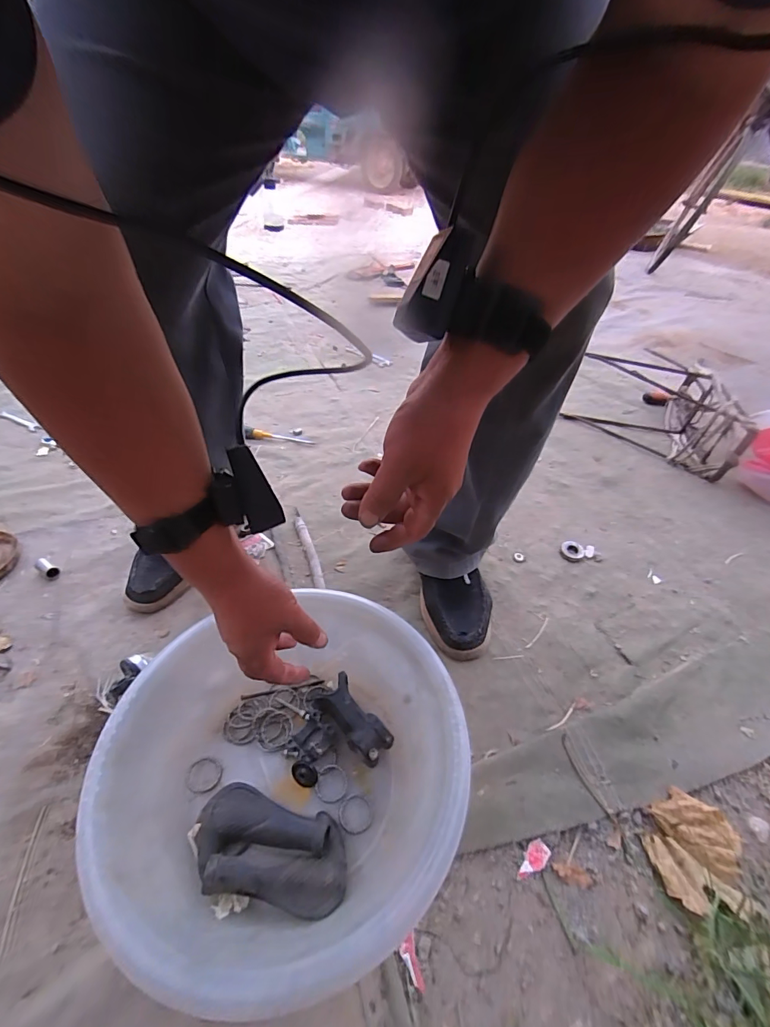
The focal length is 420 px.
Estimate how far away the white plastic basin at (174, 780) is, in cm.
44.1
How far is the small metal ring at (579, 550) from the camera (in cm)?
75.4
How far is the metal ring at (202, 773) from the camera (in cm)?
47.0
